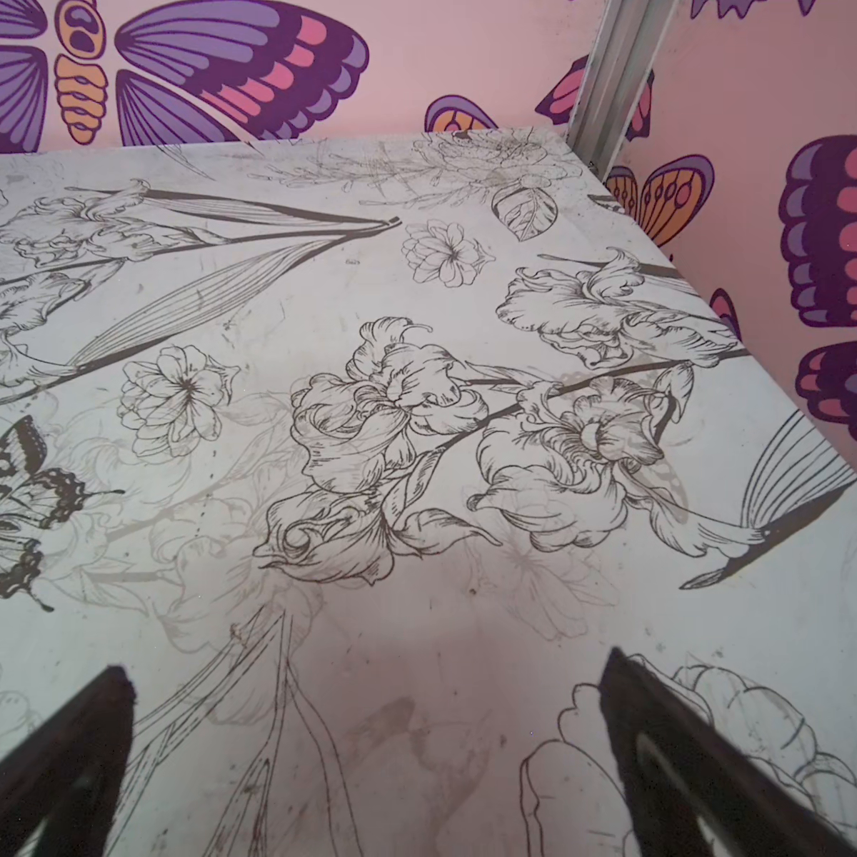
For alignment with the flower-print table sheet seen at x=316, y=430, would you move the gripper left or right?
Left, that's it.

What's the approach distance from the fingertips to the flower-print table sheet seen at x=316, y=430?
5.2 in or so.

